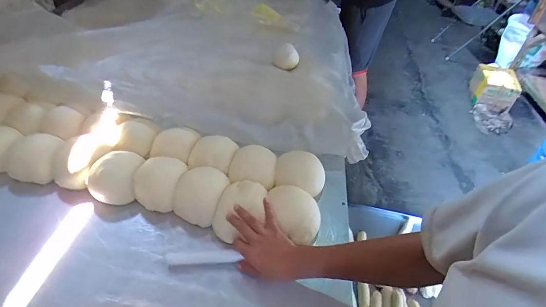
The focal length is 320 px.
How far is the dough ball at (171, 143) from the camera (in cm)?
72.6
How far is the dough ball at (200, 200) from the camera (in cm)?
64.9
